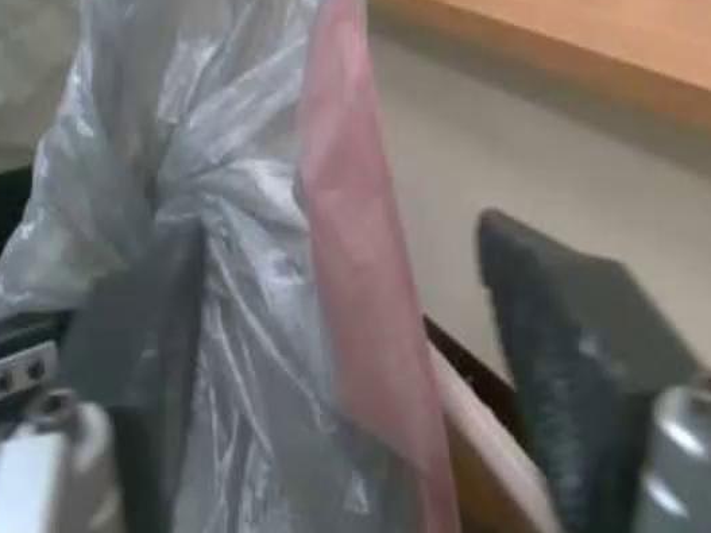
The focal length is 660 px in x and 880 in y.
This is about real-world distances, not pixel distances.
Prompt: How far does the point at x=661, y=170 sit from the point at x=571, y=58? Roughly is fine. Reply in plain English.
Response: A straight line from the point at x=571, y=58 to the point at x=661, y=170 would be 2 inches long.

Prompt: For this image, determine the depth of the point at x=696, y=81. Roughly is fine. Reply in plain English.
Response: Measured from the camera, the point at x=696, y=81 is 11 inches away.

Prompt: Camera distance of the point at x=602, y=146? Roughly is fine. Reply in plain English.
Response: The estimated depth of the point at x=602, y=146 from the camera is 13 inches.

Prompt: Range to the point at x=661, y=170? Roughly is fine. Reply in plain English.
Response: The depth of the point at x=661, y=170 is 12 inches.

